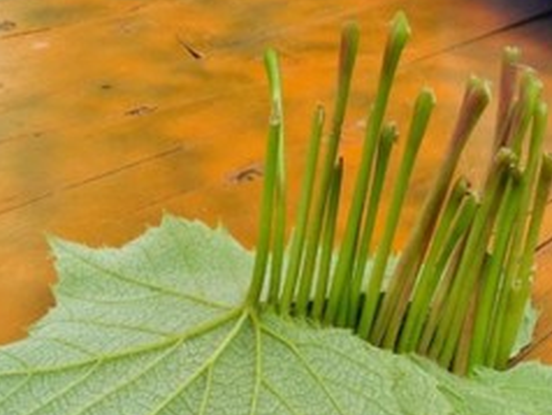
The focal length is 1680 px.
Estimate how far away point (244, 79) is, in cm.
78.2
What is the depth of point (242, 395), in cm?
45.5
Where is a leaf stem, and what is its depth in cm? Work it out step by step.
Position in the image: (365, 172)
Edge pixels: (335, 323), (400, 12)
Apparent size = √((400 - 335)² + (323 - 12)²) = 318 px
True size ≈ 9.3 cm
Distance = focal length × true size / apparent size = 1680 × 9.3 / 318 = 49.1 cm
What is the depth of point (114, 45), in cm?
80.7
